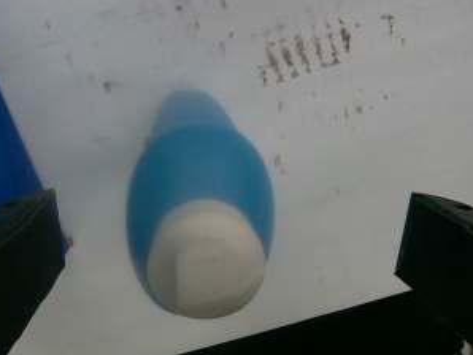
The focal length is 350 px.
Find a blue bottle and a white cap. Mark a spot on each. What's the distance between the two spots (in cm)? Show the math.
Blue bottle: pixel (199, 216), depth ≈ 9.3 cm
White cap: pixel (207, 265), depth ≈ 8.7 cm
Difference in the image plane ≈ 1.2 cm
Depth difference = 9.3 - 8.7 = 0.6 cm
Straight-line distance = sqrt(difference in the image plane^2 + depth difference^2) = sqrt(1.2^2 + 0.6^2) = 1.3 cm
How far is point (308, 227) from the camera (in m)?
0.301
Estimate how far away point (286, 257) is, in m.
0.309
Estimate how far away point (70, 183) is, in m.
0.279
